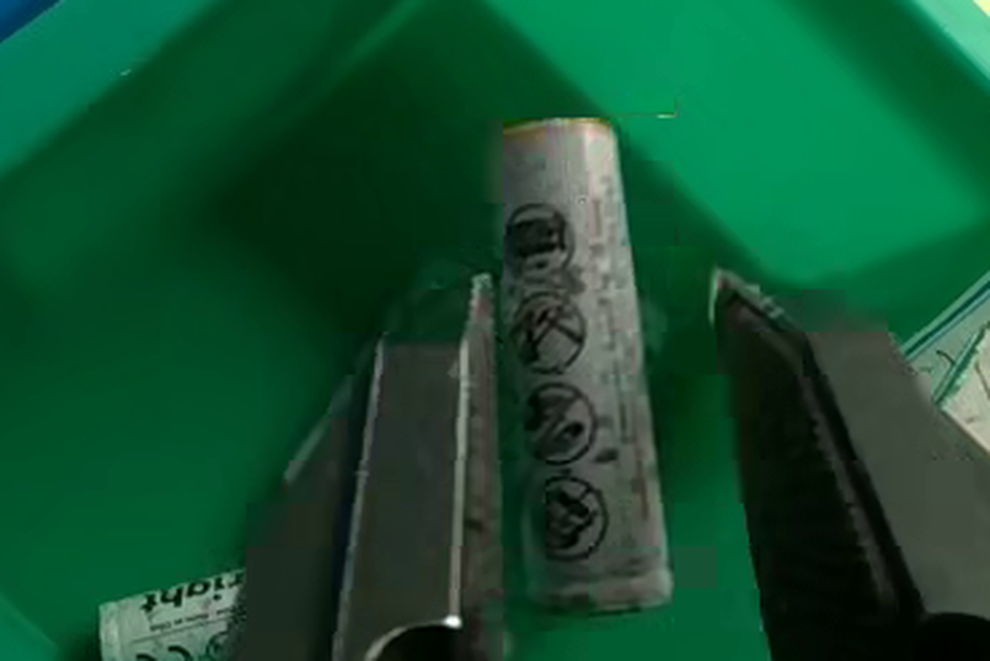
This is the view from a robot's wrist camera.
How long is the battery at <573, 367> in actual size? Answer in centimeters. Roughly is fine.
Approx. 6 cm.
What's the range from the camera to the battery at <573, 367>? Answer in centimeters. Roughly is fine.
Approx. 13 cm.
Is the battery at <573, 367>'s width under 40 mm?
Yes.
